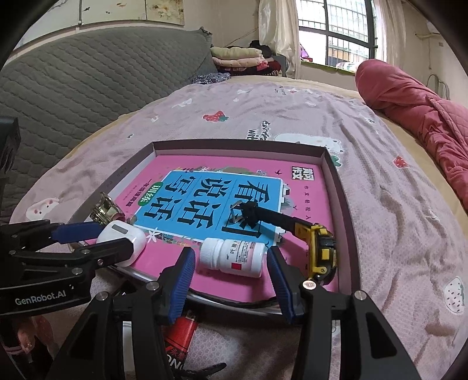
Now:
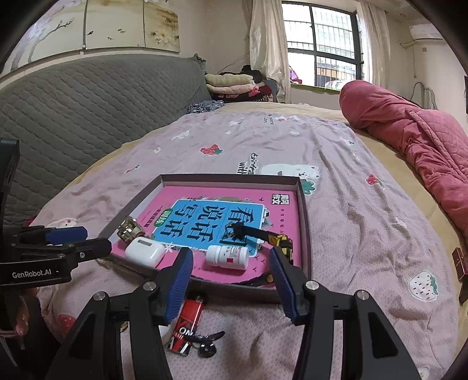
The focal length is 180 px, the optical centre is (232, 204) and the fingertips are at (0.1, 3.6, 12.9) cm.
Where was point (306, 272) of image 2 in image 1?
[347, 278]
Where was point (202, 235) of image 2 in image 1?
[198, 219]
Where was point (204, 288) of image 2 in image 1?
[197, 303]
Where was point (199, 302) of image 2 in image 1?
[190, 320]
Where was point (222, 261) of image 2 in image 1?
[225, 265]
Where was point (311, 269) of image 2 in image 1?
[358, 276]
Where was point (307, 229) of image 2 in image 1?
[348, 215]
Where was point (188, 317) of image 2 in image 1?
[175, 340]
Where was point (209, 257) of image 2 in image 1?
[205, 256]
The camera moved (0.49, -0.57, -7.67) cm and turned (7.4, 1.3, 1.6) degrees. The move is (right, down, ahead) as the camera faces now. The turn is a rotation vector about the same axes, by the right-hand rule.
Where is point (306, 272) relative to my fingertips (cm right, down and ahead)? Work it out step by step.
Same point in image 1: (347, 278)
Lens distortion: too large to triangulate
Estimated depth ≈ 17.5 cm
Right of the camera ≈ 8.1 cm
Down from the camera ≈ 7.4 cm
From the fingertips = (right, down, depth) − fingertips = (8.1, 7.4, 17.5) − (0.1, 3.6, 12.9) = (8.0, 3.8, 4.6) cm
Between the fingers? no
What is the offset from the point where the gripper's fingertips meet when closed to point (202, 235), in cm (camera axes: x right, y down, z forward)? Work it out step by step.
Same point in image 1: (198, 219)
Lens distortion: small
With the camera's turn undone = (198, 219) rotated by (-7.4, -1.3, -1.6) degrees = (194, 244)
Disparity in y = 244 − 235 = 9 px, too small to triangulate
Estimated depth ≈ 25.9 cm
Right of the camera = (x − centre x) × depth / focal length = (202 − 232) × 25.9 / 180 = -4.3 cm
Down from the camera = (y − centre y) × depth / focal length = (235 − 204) × 25.9 / 180 = 4.5 cm
From the fingertips = (right, down, depth) − fingertips = (-4.3, 4.5, 25.9) − (0.1, 3.6, 12.9) = (-4.4, 0.9, 13.0) cm
Between the fingers? no
